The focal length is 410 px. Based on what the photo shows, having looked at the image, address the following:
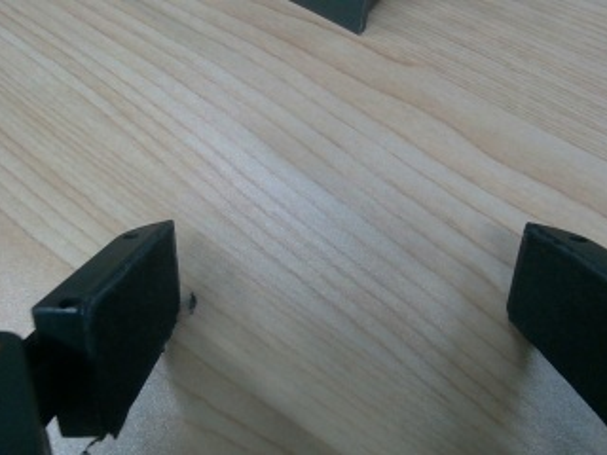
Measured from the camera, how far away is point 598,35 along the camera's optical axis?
14.9cm

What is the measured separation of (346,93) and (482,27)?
61 millimetres

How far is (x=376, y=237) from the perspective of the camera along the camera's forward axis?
112 millimetres

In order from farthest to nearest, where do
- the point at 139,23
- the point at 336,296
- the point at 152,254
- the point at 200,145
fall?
the point at 139,23 → the point at 200,145 → the point at 336,296 → the point at 152,254

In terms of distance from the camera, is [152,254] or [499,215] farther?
[499,215]

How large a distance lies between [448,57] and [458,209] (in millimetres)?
61

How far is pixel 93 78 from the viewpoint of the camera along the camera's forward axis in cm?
14.0

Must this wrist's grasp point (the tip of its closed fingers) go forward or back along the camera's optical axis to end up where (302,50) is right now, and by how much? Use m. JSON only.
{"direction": "forward", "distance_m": 0.033}

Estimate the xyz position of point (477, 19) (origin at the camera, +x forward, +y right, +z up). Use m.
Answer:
(0.152, 0.064, 0.077)

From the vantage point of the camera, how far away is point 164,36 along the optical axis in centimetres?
14.9

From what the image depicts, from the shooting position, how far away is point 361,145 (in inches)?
4.96

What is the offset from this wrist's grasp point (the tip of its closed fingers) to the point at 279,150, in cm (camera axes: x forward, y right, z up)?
(1.3, -1.6, 3.2)

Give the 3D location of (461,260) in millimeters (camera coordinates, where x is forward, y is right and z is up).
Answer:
(109, 42, -9)

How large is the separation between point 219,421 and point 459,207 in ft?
0.274

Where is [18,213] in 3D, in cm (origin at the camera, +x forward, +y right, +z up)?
(11.6, -8.1, 0.4)

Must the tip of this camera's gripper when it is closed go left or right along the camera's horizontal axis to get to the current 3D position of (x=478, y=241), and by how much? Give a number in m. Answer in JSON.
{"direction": "right", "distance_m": 0.039}

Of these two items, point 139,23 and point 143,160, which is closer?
point 143,160

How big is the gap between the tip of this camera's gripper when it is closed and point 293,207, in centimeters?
1.9

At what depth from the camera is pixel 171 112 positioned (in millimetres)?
132

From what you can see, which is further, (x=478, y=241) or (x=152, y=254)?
(x=478, y=241)

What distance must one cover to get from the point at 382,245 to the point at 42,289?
0.294 feet

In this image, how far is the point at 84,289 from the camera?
0.064 metres

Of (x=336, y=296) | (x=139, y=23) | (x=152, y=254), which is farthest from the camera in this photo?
(x=139, y=23)

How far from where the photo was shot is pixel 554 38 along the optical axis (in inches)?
5.81

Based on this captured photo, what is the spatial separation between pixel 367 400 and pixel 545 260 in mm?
48

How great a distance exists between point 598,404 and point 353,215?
0.067 meters

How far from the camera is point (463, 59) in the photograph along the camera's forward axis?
0.143 meters
